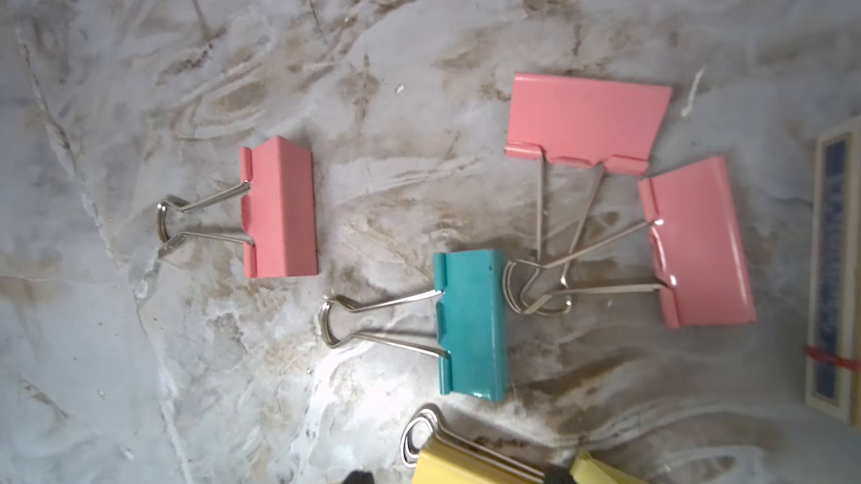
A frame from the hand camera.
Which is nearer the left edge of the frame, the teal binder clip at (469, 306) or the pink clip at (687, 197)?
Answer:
the teal binder clip
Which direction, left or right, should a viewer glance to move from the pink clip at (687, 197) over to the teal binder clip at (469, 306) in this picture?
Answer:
left
